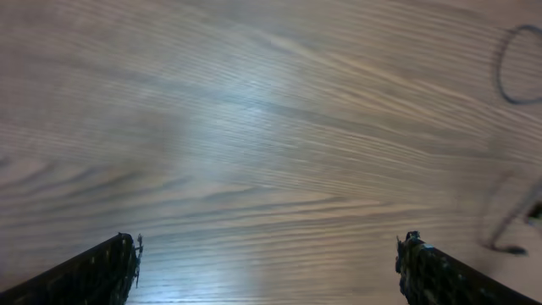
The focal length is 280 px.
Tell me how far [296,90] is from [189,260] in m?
0.211

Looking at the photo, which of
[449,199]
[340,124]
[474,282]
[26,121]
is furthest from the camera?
[449,199]

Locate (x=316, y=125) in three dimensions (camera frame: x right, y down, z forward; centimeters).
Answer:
(5.0, -3.1, 31.4)

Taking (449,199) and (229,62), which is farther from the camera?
(449,199)

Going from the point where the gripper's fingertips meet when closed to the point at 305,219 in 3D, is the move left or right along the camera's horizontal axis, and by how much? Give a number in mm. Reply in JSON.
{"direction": "right", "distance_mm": 39}

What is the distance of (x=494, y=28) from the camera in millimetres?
401

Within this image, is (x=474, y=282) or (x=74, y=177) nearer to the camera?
(x=474, y=282)

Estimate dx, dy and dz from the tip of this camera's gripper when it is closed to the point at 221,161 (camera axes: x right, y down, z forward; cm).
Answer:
(-5.1, -2.5, 18.7)

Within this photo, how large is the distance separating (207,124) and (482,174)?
405mm

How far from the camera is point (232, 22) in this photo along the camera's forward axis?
0.278 metres

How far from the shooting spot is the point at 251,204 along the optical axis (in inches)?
11.59

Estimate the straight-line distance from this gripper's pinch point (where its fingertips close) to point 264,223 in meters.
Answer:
0.210

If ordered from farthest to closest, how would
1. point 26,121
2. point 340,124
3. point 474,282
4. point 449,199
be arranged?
point 449,199 → point 340,124 → point 26,121 → point 474,282

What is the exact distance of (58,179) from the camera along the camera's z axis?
236mm

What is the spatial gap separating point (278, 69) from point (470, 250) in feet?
1.279

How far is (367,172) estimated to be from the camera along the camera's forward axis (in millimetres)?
341

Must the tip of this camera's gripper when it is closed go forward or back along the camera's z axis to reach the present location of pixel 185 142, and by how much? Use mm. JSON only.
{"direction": "forward", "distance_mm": 174}

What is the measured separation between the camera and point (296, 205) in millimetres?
311

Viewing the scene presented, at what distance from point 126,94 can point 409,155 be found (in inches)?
13.28

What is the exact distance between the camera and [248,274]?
29.7 cm

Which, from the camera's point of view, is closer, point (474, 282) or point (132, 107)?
point (474, 282)

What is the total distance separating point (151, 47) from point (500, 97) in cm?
48.3

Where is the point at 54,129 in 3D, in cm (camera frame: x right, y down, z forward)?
(-18.7, -2.1, 23.4)

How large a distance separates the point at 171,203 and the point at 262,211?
94 millimetres

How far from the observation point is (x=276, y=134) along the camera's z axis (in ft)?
0.983

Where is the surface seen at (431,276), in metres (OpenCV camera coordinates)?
(0.047, 0.036, 0.080)

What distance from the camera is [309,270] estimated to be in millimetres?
321
